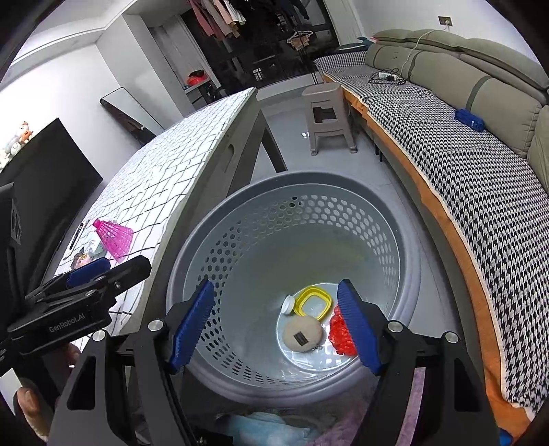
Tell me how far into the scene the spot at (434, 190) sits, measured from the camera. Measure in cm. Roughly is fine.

52 centimeters

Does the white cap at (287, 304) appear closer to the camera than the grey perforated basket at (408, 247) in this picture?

no

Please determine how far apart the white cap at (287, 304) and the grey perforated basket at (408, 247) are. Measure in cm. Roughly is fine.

32 centimeters

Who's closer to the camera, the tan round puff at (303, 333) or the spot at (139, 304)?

the spot at (139, 304)

